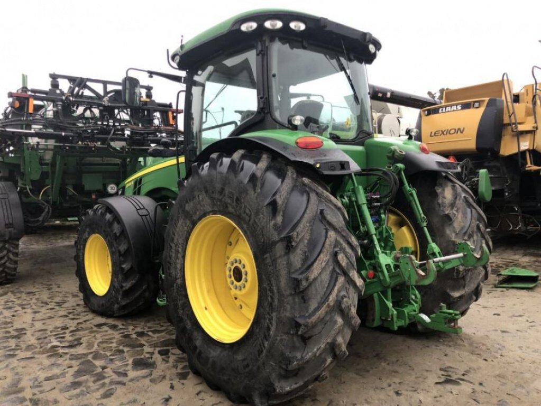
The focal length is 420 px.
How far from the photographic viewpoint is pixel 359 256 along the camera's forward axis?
2.26 metres

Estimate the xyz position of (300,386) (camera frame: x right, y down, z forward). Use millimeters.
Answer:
(145, 901, 2062)

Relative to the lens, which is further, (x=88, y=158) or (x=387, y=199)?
(x=88, y=158)

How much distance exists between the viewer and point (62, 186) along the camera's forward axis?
6.15 metres

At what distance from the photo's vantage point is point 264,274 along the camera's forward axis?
215 cm

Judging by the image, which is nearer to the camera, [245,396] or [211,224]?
[245,396]

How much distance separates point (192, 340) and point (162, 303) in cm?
89

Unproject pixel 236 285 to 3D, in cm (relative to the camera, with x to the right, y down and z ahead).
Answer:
(-21, 51, 260)

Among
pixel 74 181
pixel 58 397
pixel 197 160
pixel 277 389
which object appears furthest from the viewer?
pixel 74 181

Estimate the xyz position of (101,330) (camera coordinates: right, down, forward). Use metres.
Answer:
(-1.41, 1.07, 3.52)

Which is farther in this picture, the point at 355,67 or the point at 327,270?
the point at 355,67

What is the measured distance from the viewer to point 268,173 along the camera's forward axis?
223cm

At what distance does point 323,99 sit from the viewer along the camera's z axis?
2957 millimetres

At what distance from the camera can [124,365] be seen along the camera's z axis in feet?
9.29

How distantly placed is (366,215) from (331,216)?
0.38m

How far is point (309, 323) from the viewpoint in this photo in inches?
77.8

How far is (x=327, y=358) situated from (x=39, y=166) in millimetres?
5214

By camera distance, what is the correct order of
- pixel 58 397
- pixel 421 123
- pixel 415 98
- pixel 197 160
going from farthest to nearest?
pixel 415 98 > pixel 421 123 > pixel 197 160 > pixel 58 397

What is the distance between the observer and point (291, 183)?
2.17 meters

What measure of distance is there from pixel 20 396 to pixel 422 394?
7.59 ft

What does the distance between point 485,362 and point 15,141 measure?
5.72 metres

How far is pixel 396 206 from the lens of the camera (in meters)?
3.20

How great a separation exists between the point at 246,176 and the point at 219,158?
31cm
